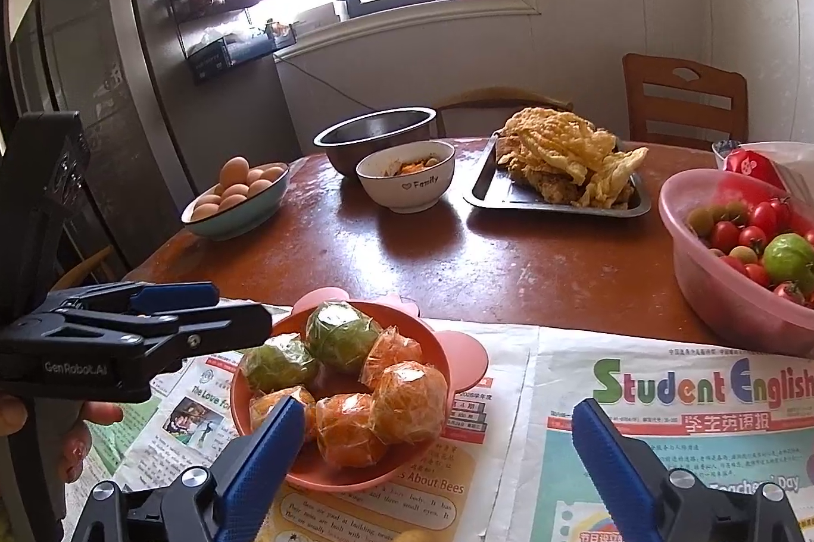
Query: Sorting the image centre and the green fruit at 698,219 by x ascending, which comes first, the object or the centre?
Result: the centre
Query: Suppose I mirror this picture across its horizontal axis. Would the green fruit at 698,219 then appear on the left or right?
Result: right
